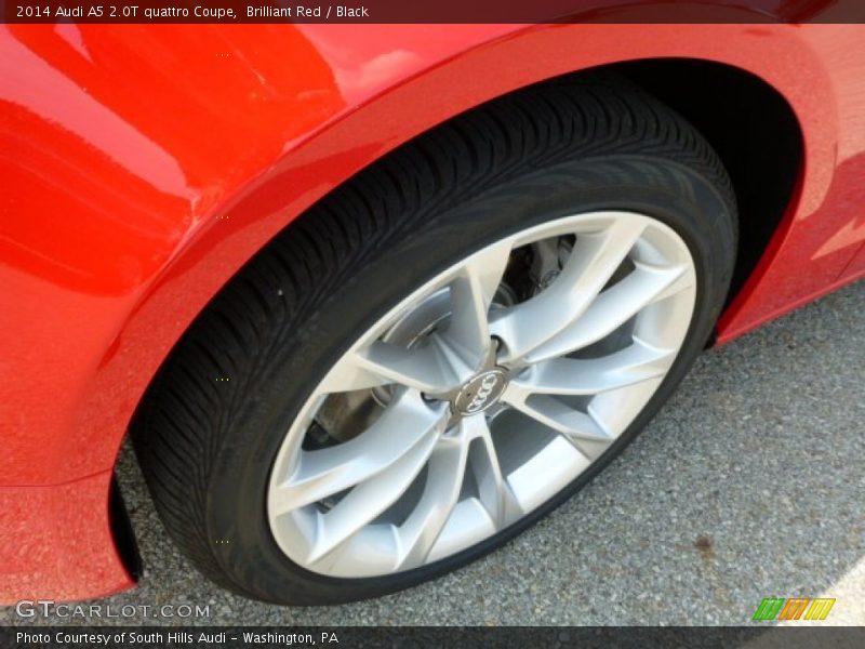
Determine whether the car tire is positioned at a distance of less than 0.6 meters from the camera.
No.
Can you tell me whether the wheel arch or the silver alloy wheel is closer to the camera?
wheel arch
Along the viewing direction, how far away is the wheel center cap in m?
1.44
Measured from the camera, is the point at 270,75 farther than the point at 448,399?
No.
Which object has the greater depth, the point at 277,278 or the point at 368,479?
point at 368,479
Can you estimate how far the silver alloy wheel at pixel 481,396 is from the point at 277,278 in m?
0.31
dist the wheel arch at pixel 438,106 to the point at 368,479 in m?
0.45
